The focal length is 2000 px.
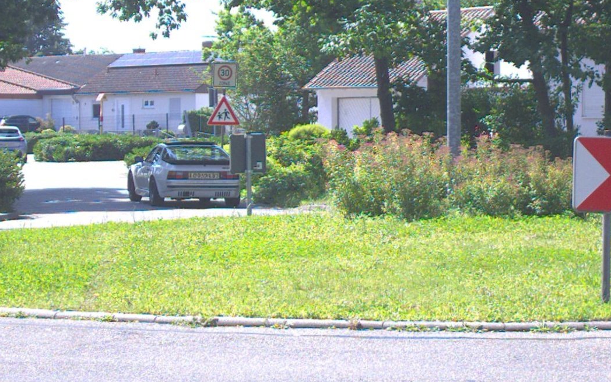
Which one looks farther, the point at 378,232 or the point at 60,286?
the point at 378,232

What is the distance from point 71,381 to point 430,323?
2.93 m

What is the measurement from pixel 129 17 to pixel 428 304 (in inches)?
1305

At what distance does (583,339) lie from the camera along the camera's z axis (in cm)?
1268

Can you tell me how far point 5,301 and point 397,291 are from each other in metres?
2.87

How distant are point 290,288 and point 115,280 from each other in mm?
1787

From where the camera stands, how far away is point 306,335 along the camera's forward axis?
12.9 metres

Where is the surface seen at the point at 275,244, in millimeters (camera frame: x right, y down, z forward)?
(-263, 455, 17351)

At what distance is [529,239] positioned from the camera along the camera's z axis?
57.5 ft

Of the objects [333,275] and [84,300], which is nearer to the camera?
[84,300]

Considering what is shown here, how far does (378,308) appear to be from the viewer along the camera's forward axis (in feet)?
44.4

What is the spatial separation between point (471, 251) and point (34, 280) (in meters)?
3.80

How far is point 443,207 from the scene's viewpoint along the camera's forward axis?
61.3 feet

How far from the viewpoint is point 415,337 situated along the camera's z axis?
12.8 metres

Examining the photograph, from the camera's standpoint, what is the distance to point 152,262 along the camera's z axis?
1676 centimetres

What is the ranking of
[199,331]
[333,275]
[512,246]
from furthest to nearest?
[512,246], [333,275], [199,331]

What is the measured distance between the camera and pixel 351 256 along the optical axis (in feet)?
54.6

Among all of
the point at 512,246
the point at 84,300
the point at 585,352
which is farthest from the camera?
the point at 512,246

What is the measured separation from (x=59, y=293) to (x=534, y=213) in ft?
18.9

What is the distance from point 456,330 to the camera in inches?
506

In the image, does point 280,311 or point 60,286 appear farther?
point 60,286

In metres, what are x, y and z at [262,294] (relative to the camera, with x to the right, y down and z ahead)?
(-0.31, 0.74, 14.42)

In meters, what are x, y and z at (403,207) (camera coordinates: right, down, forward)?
(0.92, 0.15, 18.78)
